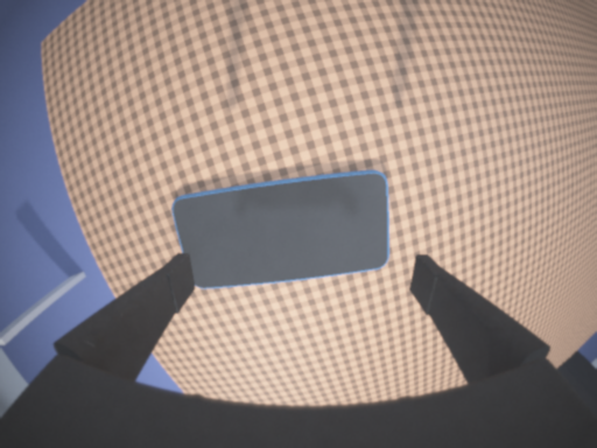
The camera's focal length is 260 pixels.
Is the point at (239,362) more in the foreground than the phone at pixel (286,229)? No
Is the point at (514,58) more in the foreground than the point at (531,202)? Yes
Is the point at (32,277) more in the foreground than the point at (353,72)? No
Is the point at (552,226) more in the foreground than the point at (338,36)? No
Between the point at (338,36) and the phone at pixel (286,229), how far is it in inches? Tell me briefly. They're about 5.6 in apart.
